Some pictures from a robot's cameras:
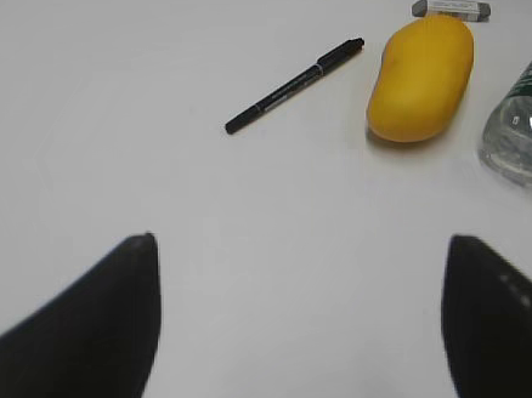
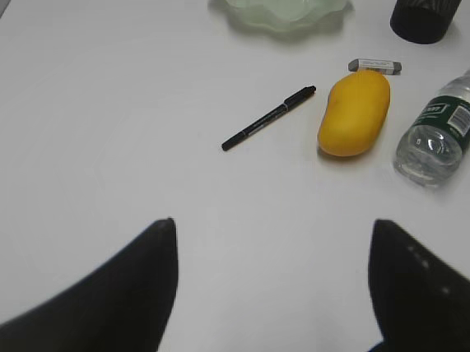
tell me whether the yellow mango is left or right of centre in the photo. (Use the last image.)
Right.
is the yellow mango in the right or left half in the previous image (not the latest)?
Right.
